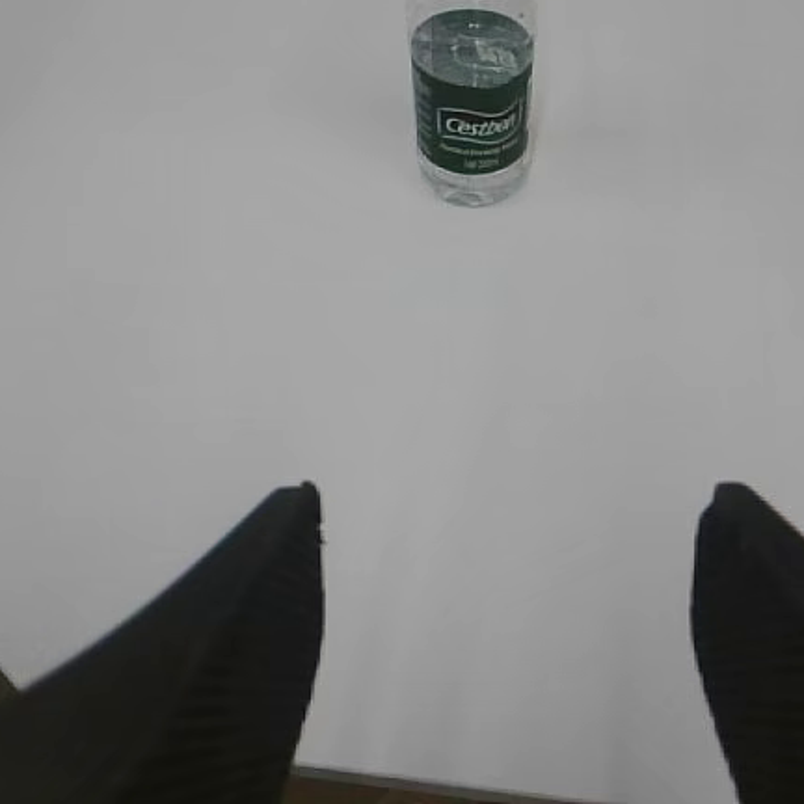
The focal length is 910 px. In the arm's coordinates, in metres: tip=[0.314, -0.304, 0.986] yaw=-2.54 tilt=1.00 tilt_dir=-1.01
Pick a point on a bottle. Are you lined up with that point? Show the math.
Bottle: pixel (473, 4)
Going straight down, the gripper lands at: (452, 765)
Offset right in the picture ≈ 0.003 m
Offset up in the picture ≈ 0.289 m
Picture right, in the arm's axes = (cos(yaw), sin(yaw)) = (cos(-2.54), sin(-2.54)) = (-0.824, -0.566)
Picture up, in the arm's axes = (-sin(yaw), cos(yaw)) = (0.566, -0.824)
Move = offset right * picture right + offset up * picture up = 0.003 * (-0.824, -0.566) + 0.289 * (0.566, -0.824) = (0.161, -0.240) m
Goal = tip + move = (0.314, -0.304) + (0.161, -0.240) = (0.475, -0.544) m
Length of the move = sqrt(0.161^2 + (-0.240)^2) = 0.289 m
Lined up (within 0.02 m)? 0.289 >= 0.02, so no
